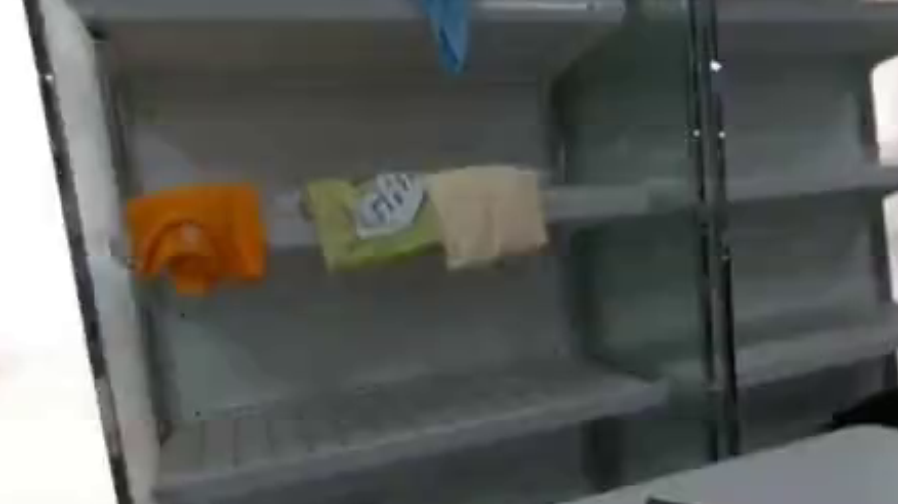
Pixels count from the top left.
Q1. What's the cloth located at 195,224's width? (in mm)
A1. I'd put it at 178 mm.

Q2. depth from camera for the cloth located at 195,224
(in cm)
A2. It's roughly 95.4 cm from the lens.

